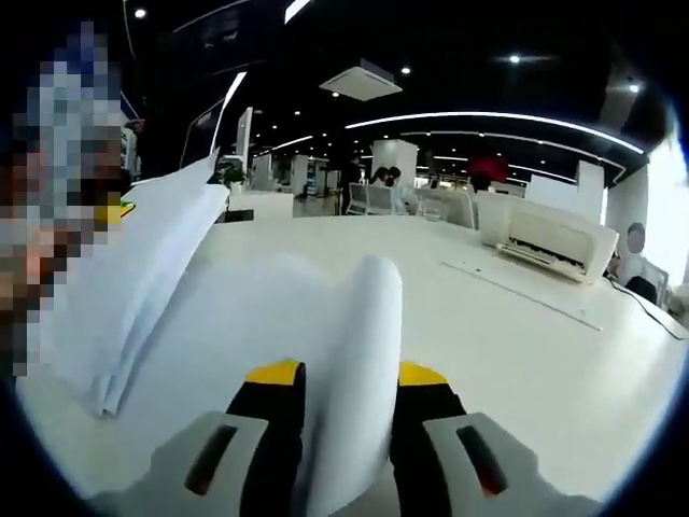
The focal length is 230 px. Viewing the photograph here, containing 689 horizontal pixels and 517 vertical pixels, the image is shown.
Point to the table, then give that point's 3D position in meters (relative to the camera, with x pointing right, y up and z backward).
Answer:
(517,355), at (0.138, -0.076, -0.131)

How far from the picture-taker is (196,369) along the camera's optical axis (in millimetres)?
105

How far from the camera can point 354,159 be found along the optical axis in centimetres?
388.7

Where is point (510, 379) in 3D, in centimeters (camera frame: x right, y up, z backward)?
(11.5, -8.1, -10.9)

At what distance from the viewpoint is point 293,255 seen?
32.7 cm

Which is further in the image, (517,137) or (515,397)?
(517,137)

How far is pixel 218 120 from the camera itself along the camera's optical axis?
1.643ft

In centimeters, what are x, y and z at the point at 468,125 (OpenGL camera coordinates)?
(275.5, 304.4, -382.1)

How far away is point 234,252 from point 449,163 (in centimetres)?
552.4

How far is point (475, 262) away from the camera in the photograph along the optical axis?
1.218 feet

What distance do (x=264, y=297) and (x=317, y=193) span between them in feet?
15.968

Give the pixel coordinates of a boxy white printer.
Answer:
(554,239)

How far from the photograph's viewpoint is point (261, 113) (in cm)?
390.1

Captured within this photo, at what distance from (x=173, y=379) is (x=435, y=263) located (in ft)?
1.185

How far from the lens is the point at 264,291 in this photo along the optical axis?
213 millimetres

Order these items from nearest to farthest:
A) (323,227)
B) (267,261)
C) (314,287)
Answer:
(314,287)
(267,261)
(323,227)

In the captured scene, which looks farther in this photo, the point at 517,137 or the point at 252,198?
the point at 517,137

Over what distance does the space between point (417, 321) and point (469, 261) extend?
258 mm

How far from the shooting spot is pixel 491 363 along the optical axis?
5.03 inches
